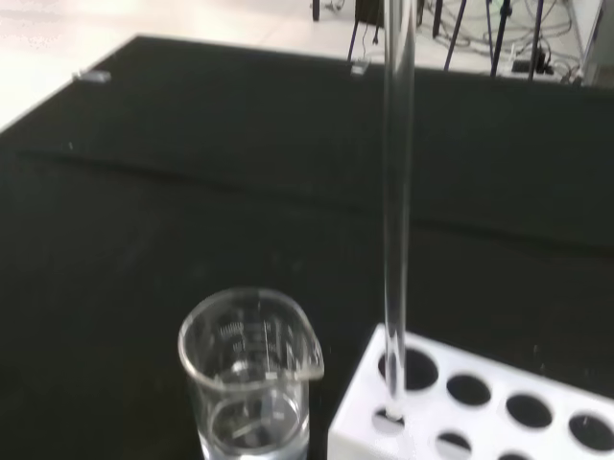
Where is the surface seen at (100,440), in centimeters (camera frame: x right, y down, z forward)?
(-13.0, 13.0, 36.6)

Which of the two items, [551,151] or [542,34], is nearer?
[551,151]

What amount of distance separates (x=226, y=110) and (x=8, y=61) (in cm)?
229.4

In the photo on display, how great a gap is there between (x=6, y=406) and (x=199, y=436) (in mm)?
145

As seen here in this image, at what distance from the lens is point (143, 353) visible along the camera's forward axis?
16.42 inches

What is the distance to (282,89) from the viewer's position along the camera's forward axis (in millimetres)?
739

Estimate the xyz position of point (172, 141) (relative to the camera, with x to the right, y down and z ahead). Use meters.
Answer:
(-0.150, -0.098, 0.641)

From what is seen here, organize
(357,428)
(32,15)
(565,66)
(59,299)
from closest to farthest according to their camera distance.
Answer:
(357,428), (59,299), (565,66), (32,15)

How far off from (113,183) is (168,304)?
0.18 meters

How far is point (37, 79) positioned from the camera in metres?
2.43

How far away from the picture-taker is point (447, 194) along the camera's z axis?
1.842 ft

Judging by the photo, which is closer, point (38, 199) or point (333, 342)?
point (333, 342)

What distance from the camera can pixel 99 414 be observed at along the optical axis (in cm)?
38.0

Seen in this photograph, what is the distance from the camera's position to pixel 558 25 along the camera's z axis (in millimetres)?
2826

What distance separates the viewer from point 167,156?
0.62 metres

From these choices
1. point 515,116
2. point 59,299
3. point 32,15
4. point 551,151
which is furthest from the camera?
point 32,15

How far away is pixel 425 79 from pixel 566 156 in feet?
0.73

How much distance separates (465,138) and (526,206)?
127 mm

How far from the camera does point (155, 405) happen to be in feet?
1.26

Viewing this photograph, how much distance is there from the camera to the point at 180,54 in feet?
2.72

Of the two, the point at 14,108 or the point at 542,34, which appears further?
the point at 542,34

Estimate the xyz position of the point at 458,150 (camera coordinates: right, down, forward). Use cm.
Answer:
(15.7, -8.5, 62.2)

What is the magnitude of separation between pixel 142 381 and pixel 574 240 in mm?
370
